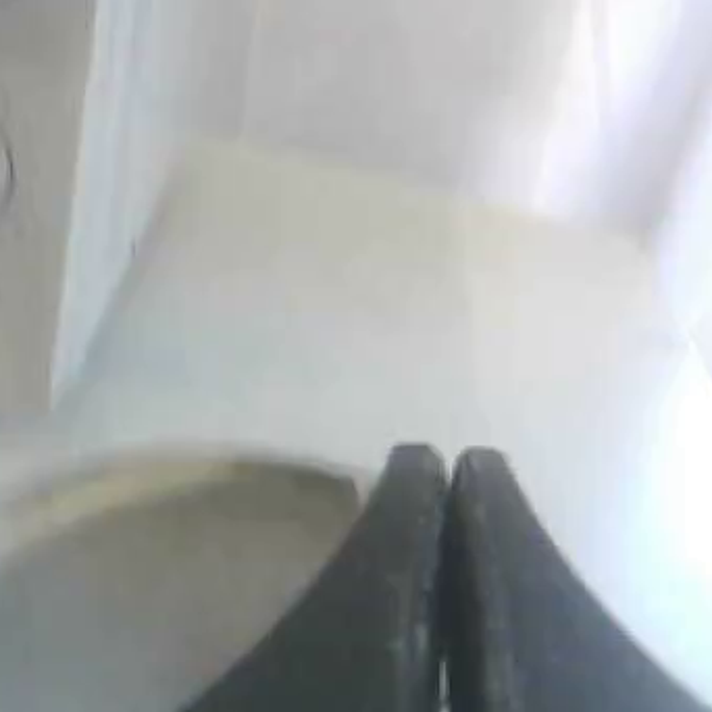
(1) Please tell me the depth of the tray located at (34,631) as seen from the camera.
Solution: 31.4 centimetres
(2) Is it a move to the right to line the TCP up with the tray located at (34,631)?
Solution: no
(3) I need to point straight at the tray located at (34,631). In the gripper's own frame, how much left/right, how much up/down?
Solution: 12.4 centimetres left; 14.6 centimetres down
